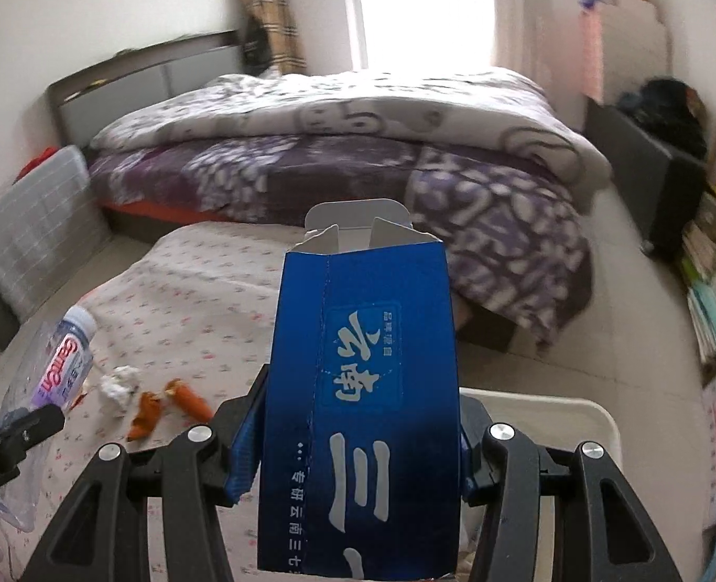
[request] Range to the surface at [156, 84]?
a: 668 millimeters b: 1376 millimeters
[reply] b
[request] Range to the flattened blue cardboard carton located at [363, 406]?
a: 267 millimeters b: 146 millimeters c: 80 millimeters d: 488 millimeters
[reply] c
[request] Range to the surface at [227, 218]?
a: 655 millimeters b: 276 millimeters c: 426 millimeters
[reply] a
